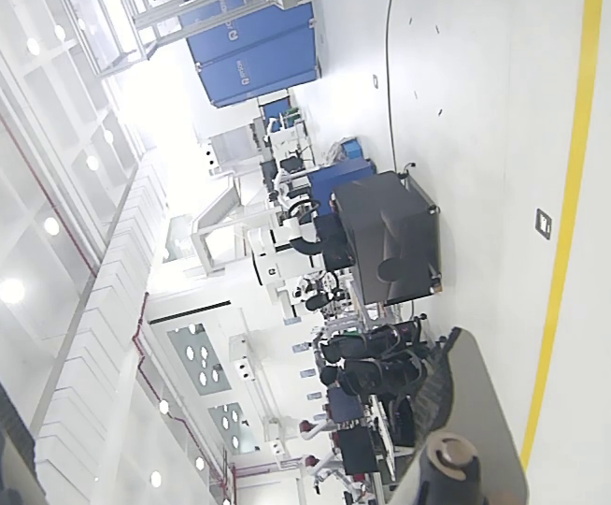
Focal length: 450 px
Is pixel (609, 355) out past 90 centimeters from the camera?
Yep
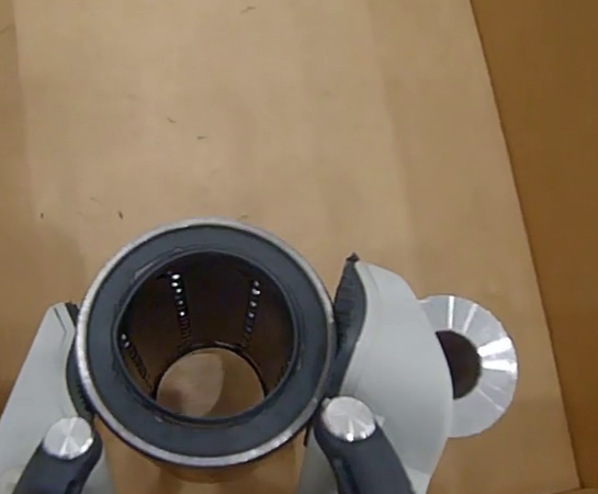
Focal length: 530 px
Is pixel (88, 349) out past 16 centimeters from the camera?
Nope
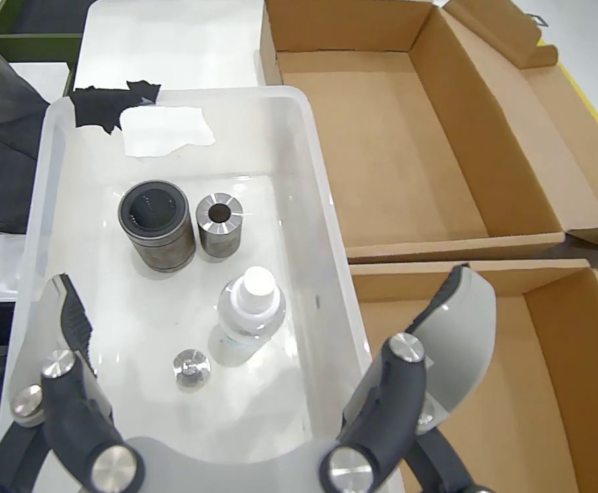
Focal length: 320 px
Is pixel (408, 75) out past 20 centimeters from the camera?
Yep
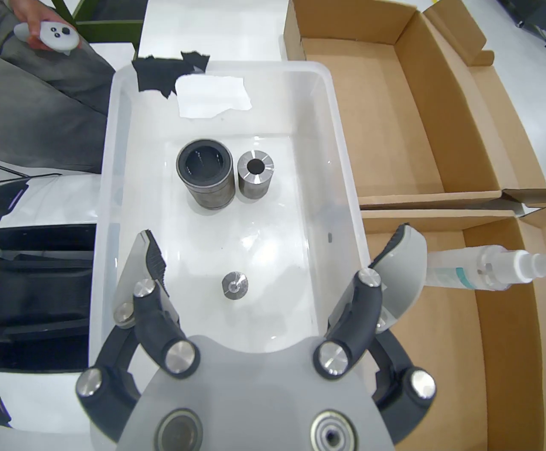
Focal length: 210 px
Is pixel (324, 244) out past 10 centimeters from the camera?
Yep
